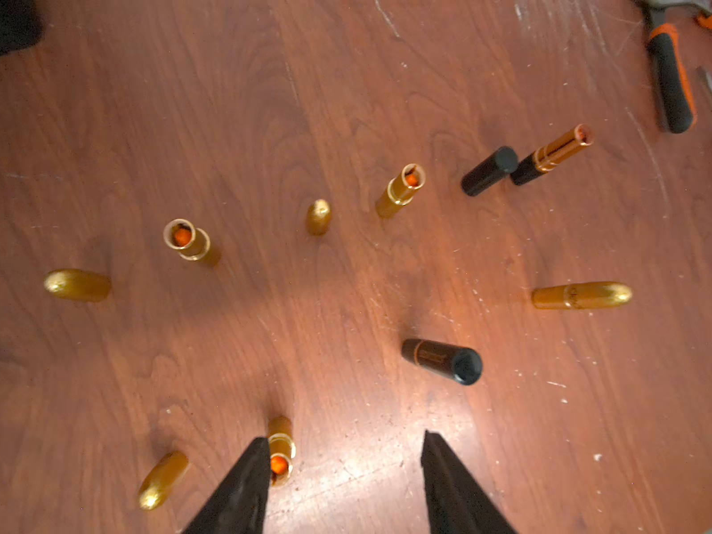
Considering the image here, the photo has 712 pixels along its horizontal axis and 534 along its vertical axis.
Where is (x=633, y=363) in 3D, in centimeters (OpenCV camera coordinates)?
(26.6, 8.7, 29.1)

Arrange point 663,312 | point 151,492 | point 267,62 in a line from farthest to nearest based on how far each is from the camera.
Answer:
point 663,312 → point 267,62 → point 151,492

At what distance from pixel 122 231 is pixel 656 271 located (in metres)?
0.486

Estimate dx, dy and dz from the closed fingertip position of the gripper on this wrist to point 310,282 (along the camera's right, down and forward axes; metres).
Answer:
(-0.034, -0.041, 0.142)

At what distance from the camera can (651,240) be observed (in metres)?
0.315

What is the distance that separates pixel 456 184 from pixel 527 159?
62 millimetres

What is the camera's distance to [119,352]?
0.668 feet

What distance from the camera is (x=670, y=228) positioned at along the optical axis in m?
0.322

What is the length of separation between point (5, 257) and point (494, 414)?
0.380 meters

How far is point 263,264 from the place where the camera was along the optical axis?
231 millimetres

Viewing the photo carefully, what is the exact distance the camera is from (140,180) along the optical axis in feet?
0.724

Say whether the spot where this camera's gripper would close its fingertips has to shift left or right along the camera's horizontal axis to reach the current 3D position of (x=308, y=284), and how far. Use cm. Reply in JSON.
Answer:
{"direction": "left", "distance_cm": 3.6}

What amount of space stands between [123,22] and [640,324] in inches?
20.45

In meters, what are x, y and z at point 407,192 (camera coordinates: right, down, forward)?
(0.035, -0.048, 0.207)

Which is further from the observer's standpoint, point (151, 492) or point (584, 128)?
point (584, 128)

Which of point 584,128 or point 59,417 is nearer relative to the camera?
point 59,417

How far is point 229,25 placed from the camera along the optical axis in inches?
9.87

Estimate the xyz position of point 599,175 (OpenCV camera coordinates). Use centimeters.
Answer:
(24.6, -8.6, 31.0)

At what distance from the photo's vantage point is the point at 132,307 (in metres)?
0.209

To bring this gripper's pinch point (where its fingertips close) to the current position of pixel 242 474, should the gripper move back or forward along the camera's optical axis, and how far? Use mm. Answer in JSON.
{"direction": "back", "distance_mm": 23}

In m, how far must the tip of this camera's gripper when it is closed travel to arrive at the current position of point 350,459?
0.157

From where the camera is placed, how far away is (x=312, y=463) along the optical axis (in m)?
0.220

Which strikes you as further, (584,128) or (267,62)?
(267,62)

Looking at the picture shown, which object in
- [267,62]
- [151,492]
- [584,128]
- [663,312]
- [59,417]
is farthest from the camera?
[663,312]

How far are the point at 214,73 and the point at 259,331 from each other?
197 millimetres

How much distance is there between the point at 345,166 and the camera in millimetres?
255

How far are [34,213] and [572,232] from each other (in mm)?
444
